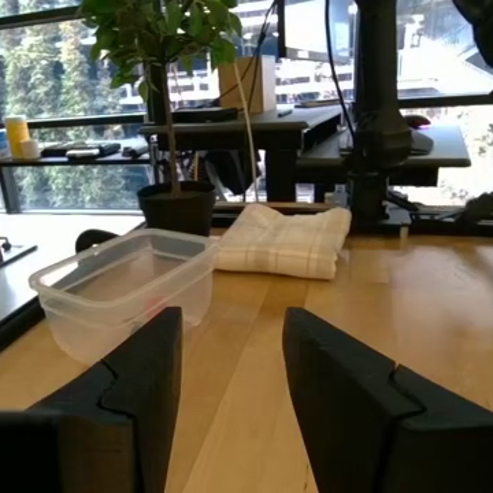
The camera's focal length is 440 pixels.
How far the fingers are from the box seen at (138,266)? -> Approximately 0.418 meters.
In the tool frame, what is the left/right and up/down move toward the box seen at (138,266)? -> Left by 0.078 meters / down by 0.140 meters.
